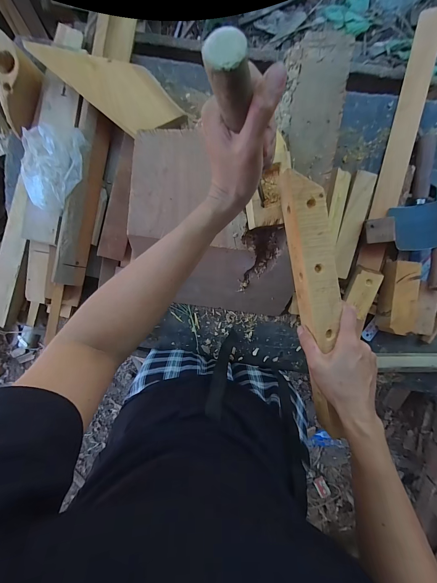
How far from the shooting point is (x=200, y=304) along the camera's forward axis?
622 millimetres

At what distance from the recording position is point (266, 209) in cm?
39.3

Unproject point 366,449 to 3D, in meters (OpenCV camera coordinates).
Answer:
(0.165, 0.176, 0.293)

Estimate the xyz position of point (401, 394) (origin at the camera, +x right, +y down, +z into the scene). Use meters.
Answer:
(0.864, 0.487, 1.236)

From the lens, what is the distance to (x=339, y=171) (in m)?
0.522

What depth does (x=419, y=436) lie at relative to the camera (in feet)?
4.124

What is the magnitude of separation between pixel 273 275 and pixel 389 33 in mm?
1215

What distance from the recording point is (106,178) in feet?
1.801

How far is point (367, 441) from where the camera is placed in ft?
0.964

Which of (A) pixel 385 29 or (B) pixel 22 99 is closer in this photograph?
(B) pixel 22 99

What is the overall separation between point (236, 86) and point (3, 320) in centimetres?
66.7

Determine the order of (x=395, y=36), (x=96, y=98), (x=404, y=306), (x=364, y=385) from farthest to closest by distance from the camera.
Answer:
1. (x=395, y=36)
2. (x=404, y=306)
3. (x=96, y=98)
4. (x=364, y=385)

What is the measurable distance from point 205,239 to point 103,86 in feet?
1.395

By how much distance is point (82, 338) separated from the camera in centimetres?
24.6

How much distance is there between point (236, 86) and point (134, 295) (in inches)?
7.53

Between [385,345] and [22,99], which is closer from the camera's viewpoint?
[22,99]

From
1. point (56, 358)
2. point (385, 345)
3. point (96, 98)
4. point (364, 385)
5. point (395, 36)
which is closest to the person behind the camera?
point (56, 358)

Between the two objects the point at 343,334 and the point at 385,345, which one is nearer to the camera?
the point at 343,334

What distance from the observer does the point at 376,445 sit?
0.293 m

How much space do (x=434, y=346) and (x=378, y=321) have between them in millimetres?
160

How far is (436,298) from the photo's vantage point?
0.546m

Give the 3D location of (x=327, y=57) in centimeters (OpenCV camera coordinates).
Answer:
(16.5, -35.4, 39.6)

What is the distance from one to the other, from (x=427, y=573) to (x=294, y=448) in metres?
0.165
